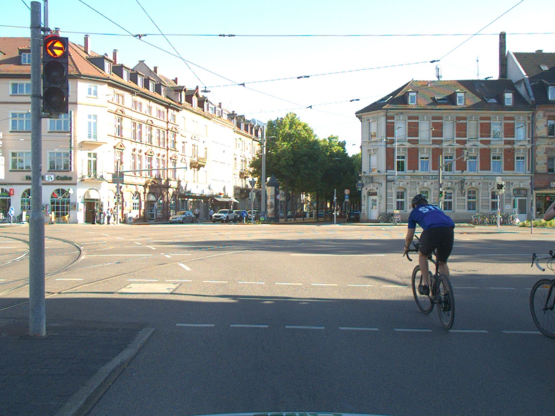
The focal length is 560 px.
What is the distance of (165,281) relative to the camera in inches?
416

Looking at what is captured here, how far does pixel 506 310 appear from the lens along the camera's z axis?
865 cm

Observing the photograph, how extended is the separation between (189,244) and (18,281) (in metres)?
9.87

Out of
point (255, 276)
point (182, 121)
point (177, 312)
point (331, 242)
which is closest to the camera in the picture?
point (177, 312)

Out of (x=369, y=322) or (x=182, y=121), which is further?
(x=182, y=121)

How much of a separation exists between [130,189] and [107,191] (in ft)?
16.5

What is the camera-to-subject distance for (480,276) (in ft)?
40.5

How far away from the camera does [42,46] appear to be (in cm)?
611

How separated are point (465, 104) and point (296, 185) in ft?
85.3

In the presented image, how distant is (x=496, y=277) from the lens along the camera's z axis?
12.3 m

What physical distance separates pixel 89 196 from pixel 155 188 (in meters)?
13.0

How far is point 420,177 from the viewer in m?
58.0

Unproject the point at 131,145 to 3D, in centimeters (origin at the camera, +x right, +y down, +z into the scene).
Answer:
(-1677, -691, 6410)

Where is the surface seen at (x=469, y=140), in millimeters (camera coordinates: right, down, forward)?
(19842, -6681, 58280)

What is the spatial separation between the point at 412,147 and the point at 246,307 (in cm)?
5259

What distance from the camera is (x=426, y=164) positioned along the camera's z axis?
58887 mm

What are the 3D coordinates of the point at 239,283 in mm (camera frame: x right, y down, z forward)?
(-710, 1355, 10503)

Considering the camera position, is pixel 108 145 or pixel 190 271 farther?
pixel 108 145

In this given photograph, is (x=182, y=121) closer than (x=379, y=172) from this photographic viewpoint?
No

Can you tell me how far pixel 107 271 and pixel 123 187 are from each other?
5190cm

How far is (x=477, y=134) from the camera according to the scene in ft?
192

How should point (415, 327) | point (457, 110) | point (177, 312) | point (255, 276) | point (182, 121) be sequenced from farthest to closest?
point (182, 121) > point (457, 110) > point (255, 276) > point (177, 312) > point (415, 327)

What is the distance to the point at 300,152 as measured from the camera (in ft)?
223
